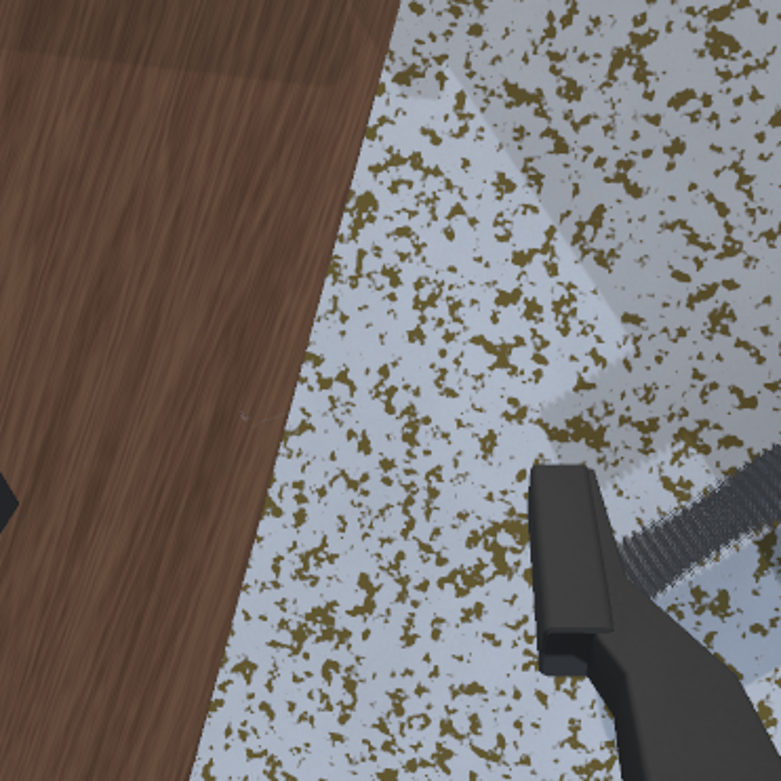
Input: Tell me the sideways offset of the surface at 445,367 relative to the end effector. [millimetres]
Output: right 29
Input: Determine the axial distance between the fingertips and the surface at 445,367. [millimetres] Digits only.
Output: 61
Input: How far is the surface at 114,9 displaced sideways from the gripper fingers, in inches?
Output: left 2.6
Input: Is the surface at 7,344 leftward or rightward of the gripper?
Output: left
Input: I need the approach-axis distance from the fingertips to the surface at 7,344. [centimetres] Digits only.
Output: 7.5
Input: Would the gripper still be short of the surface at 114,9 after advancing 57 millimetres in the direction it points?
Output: Yep
